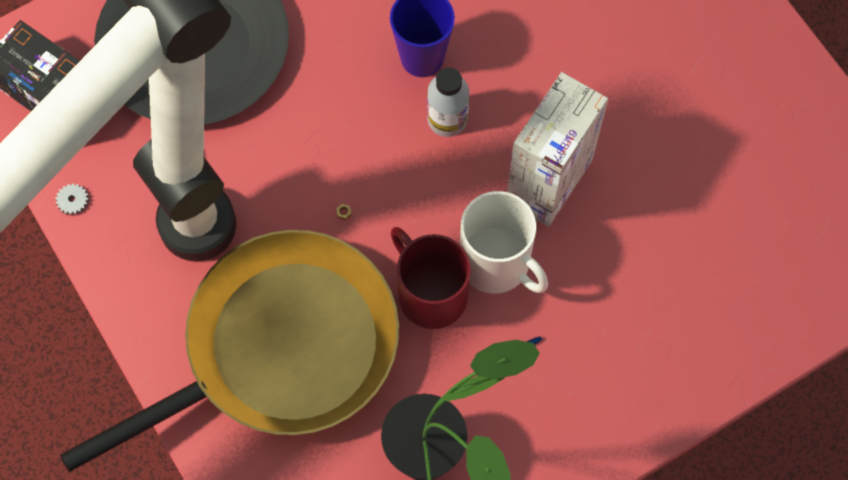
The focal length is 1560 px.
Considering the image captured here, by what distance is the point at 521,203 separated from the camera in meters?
1.730

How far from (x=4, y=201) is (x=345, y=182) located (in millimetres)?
575

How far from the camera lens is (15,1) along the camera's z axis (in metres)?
2.843

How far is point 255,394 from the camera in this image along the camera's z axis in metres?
1.764

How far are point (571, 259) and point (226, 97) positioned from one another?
0.460m

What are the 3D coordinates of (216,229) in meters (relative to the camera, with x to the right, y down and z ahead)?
(-0.240, -0.012, 1.799)

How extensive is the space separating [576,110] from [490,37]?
0.266 meters

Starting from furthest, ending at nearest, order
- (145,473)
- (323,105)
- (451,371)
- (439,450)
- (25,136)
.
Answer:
(145,473) > (323,105) > (451,371) > (439,450) > (25,136)

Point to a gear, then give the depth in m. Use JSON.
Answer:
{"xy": [69, 194], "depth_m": 1.843}

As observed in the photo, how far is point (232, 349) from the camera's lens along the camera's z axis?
1783 mm

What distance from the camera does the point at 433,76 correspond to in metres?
1.905

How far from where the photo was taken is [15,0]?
284.3 centimetres

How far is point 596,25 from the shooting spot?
6.327 feet

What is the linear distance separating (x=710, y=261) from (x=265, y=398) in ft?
1.775

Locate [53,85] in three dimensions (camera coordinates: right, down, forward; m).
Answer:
(-0.432, -0.180, 1.817)

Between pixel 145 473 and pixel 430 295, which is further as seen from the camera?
pixel 145 473

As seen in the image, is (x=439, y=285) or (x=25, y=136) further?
(x=439, y=285)

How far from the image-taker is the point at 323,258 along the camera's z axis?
5.928 ft

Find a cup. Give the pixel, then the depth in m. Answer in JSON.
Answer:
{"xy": [422, 29], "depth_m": 1.899}
